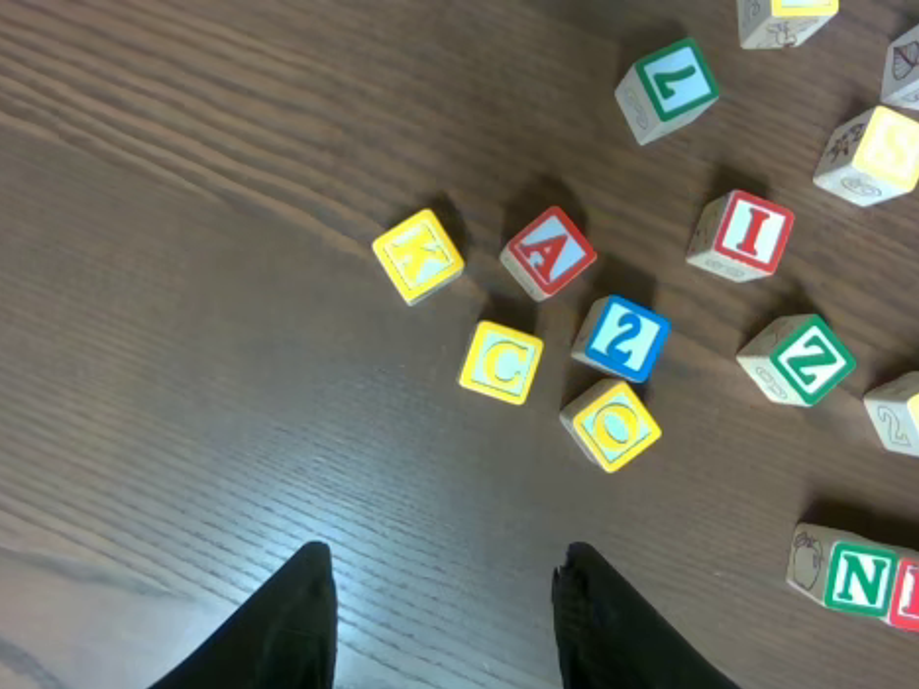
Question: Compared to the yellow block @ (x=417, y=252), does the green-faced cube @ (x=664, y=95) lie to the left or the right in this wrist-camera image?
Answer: Right.

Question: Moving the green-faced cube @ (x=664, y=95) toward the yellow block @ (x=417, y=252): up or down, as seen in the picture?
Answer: Down.

